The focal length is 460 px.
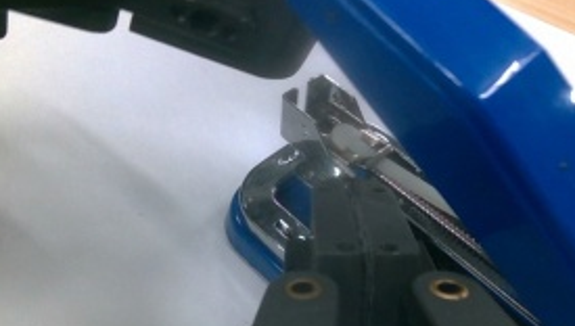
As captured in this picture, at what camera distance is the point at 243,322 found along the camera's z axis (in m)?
0.115

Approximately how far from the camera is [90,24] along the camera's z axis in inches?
3.44

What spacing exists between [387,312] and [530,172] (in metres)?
0.032

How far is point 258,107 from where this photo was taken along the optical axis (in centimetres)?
17.1

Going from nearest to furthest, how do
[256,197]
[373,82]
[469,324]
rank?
[469,324] < [373,82] < [256,197]

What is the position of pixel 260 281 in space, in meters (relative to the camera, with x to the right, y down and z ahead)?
(-0.007, 0.032, 0.123)

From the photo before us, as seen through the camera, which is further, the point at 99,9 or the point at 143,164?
the point at 143,164

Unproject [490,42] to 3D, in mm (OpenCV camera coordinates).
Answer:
(33, -19, 73)

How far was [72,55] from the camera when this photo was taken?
192 millimetres

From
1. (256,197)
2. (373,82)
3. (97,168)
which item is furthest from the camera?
(97,168)

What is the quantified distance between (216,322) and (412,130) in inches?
2.80

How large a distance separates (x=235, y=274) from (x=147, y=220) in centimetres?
3.3

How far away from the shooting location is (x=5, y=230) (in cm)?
13.4

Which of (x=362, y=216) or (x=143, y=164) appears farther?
(x=143, y=164)

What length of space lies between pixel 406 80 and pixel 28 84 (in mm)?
158

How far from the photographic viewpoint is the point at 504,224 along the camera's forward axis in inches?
3.06

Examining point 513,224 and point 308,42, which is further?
point 308,42

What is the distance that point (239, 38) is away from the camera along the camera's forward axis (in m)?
0.094

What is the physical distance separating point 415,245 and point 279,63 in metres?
0.049

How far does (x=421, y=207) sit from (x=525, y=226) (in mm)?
27

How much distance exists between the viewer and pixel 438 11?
0.075 metres

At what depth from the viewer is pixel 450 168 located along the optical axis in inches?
3.13

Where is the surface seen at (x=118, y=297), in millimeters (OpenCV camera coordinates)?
(-45, 36, 120)
